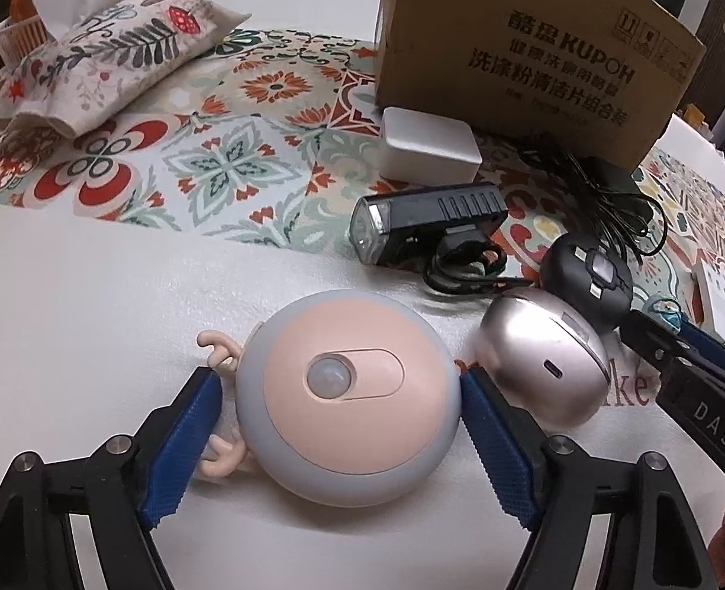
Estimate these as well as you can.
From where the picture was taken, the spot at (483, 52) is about 17.7 cm away.
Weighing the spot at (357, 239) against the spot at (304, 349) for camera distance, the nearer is the spot at (304, 349).
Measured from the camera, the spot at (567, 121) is 20.9 cm away.
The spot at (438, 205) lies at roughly 14.5 cm from the camera.
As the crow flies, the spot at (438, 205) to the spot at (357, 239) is 3.7 cm.
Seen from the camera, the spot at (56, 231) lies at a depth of 13.8 cm.
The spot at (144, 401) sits 11.0 cm from the camera.
